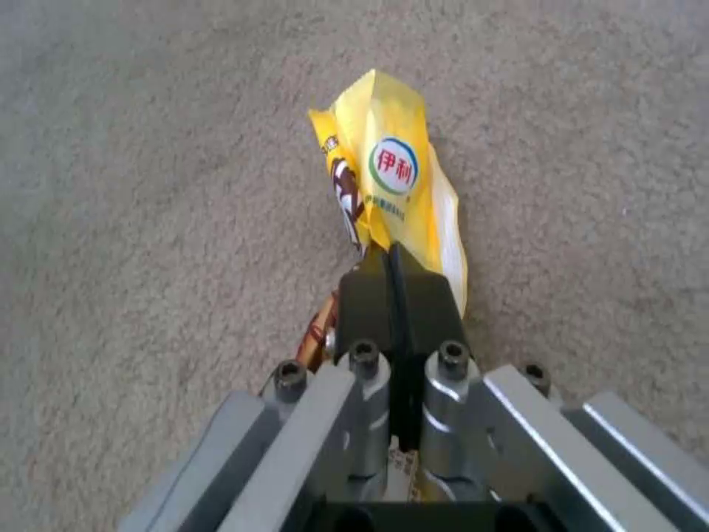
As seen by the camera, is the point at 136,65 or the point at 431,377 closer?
the point at 431,377

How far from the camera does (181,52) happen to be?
0.643 feet

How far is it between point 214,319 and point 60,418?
0.068 m

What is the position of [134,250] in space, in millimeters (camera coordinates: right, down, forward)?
(-101, -6, 164)

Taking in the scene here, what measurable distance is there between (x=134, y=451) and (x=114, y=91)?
0.147 metres

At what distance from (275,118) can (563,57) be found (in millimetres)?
132

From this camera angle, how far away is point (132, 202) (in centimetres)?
17.2

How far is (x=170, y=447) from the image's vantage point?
5.25 inches

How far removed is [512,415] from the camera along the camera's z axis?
7.4cm

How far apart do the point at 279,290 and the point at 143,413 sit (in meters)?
0.063

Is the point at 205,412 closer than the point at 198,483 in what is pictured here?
No

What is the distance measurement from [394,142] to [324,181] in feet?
0.126

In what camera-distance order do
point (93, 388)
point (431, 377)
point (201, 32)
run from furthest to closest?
1. point (201, 32)
2. point (93, 388)
3. point (431, 377)

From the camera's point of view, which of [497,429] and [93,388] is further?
[93,388]

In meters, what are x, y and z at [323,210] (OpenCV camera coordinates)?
(-0.014, -0.018, 0.155)

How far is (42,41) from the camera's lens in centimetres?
21.8

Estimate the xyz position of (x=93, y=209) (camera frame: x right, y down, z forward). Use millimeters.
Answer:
(-127, -21, 174)

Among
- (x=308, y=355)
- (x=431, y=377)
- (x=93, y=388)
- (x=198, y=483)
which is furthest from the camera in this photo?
(x=93, y=388)

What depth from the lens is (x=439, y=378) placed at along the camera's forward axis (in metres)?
0.090

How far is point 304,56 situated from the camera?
182mm

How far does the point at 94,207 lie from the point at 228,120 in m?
0.073

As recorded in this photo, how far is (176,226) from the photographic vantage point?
164 mm

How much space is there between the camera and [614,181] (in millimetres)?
139
